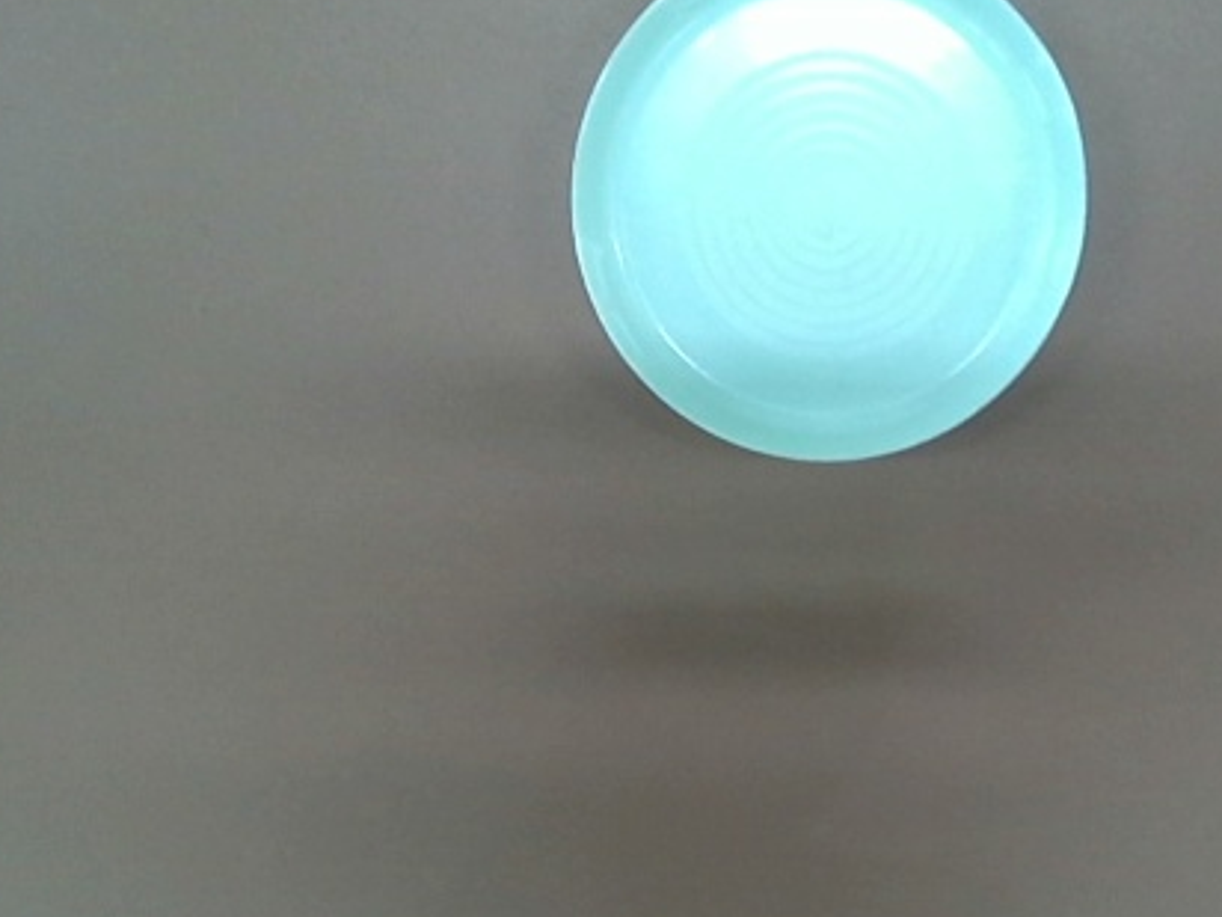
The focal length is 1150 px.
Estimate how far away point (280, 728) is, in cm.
49.9
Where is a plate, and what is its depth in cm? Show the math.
Location: (831, 158)
Edges: (573, 194), (1087, 194)
Apparent span = 1087 − 573 = 514 px
Real span ≈ 18.5 cm
Distance from the camera = focal length × real span ÷ apparent span = 1150 × 18.5 ÷ 514 = 41.4 cm
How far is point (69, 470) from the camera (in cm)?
46.7
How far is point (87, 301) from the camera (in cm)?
44.6
